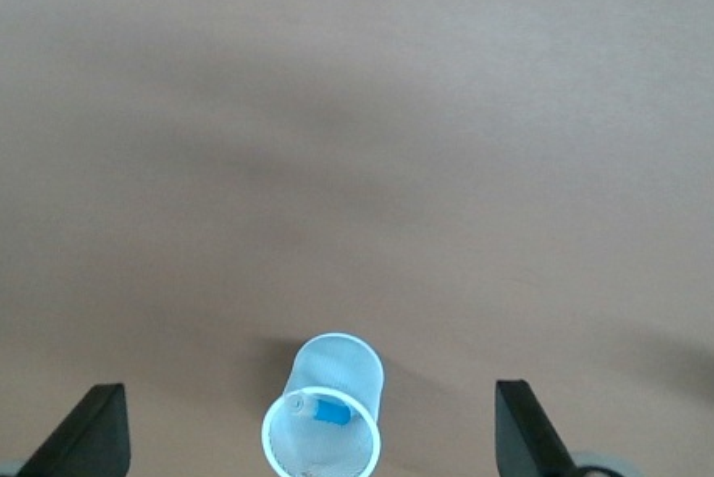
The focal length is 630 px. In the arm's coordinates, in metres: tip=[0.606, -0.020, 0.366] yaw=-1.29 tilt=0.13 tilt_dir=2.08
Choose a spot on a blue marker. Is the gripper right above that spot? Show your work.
Blue marker: pixel (320, 413)
Where the gripper would land: (392, 172)
Offset right in the image ≈ -0.061 m
Offset up in the image ≈ -0.211 m
Image right, in the arm's axes = (cos(yaw), sin(yaw)) = (cos(-1.29), sin(-1.29)) = (0.277, -0.961)
Image up, in the arm's axes = (-sin(yaw), cos(yaw)) = (0.961, 0.277)
Move = offset right × image right + offset up × image up = -0.061 × (0.277, -0.961) + (-0.211) × (0.961, 0.277) = (-0.220, 0.000) m
Goal = tip + move = (0.606, -0.020) + (-0.220, 0.000) = (0.386, -0.020) m
Distance to move = √((-0.220)² + 0.000²) = 0.220 m
Lined up (within 0.02 m)? 0.220 ≥ 0.02, so no
